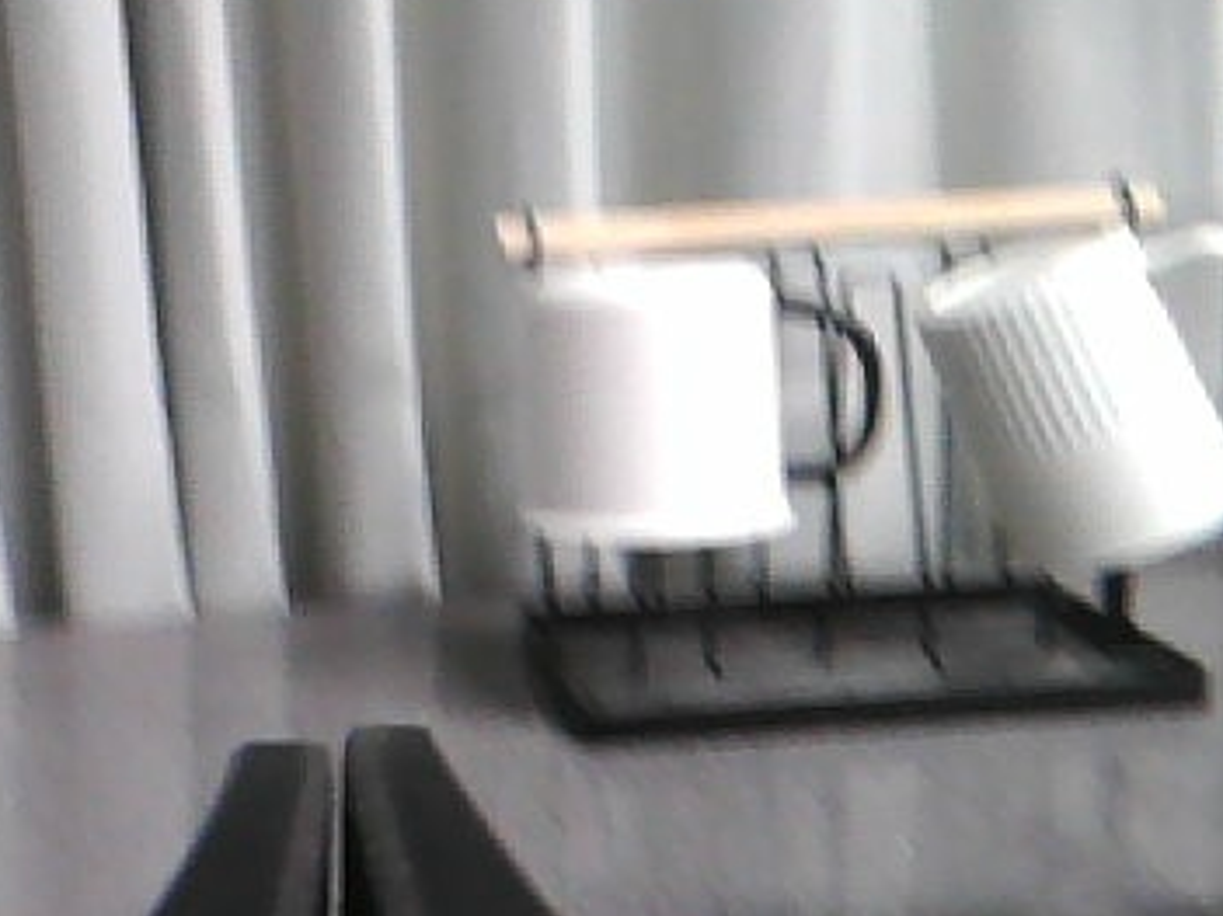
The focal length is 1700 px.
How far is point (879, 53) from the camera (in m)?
0.79
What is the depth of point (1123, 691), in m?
0.62
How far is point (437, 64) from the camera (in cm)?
78.5
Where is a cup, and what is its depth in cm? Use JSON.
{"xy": [1106, 454], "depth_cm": 58.1}
